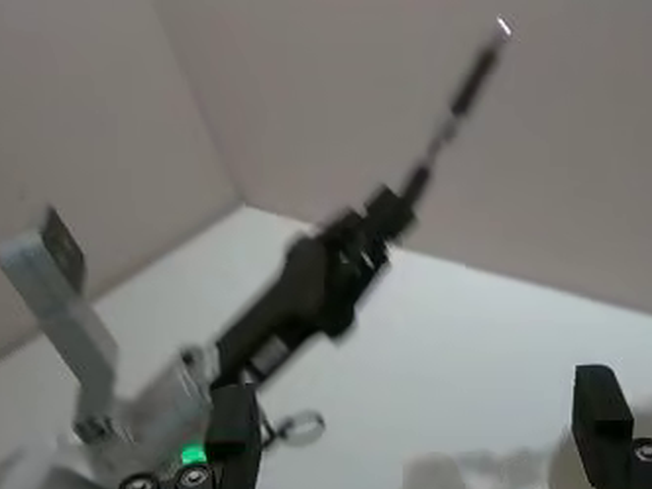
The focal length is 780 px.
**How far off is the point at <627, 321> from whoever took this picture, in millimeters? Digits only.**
654

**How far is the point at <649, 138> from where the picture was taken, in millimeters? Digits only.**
543

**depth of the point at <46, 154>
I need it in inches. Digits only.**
37.9

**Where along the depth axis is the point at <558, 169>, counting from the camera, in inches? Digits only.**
25.0

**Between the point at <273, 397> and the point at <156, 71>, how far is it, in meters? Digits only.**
0.500

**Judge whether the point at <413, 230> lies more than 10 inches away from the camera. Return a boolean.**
True

